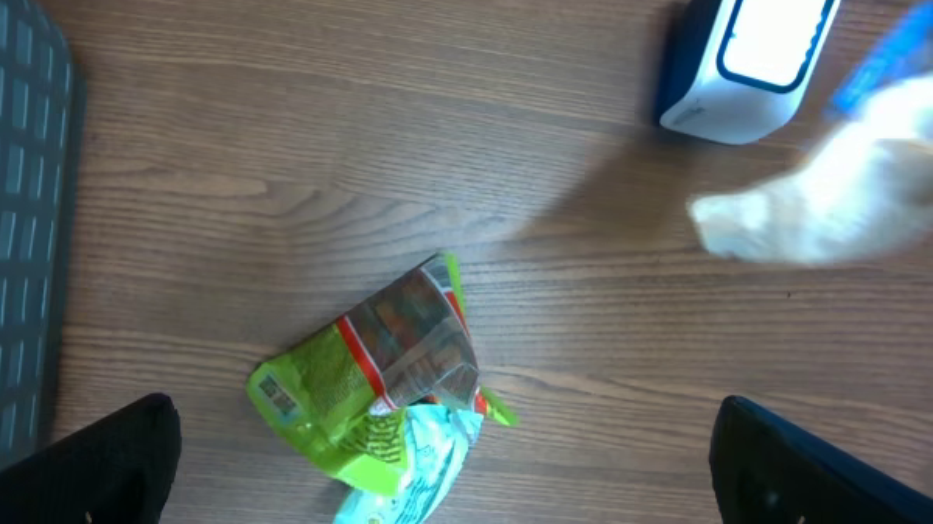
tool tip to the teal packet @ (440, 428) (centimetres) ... 26.2
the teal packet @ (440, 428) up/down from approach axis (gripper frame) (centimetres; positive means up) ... -18.9
